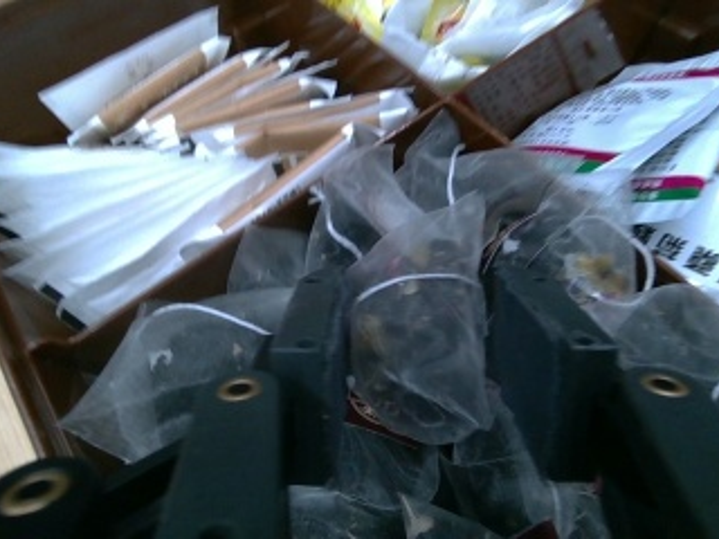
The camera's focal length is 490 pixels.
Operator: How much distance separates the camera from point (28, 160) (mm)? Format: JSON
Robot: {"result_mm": 152}
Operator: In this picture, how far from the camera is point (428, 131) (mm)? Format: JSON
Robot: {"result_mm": 137}
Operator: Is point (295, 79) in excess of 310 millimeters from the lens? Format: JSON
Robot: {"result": false}
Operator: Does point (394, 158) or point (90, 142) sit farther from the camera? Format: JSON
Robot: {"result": "point (90, 142)"}
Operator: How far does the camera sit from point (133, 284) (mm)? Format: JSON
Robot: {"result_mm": 125}
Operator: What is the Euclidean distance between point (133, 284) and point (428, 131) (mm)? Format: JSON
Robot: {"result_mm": 88}
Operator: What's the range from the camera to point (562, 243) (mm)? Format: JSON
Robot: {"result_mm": 111}
